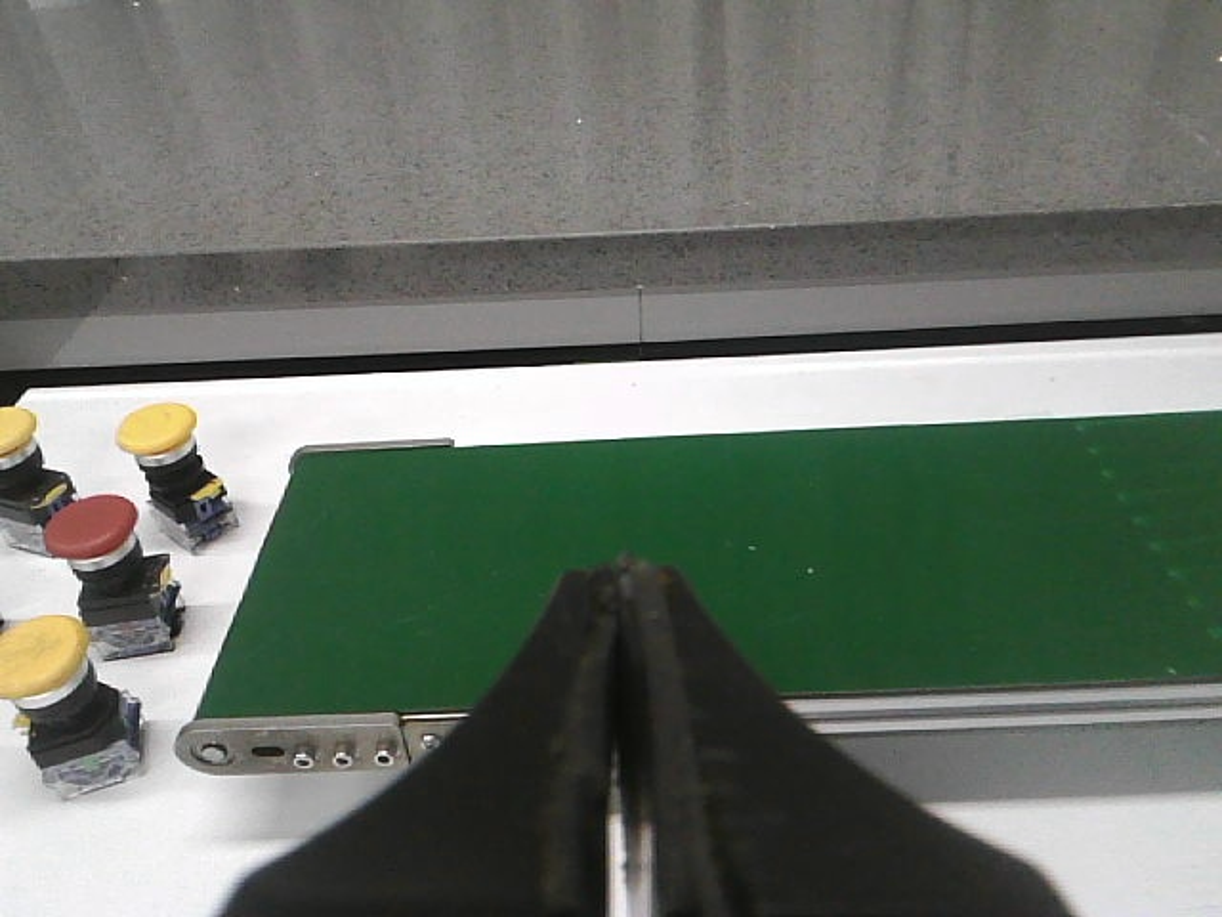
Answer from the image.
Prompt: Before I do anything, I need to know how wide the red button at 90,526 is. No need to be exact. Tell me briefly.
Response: Somewhere near 0.04 m.

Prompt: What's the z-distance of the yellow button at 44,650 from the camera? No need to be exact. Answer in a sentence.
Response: It's 0.36 m away.

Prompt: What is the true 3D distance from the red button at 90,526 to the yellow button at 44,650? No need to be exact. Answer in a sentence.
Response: They're about 0.07 m apart.

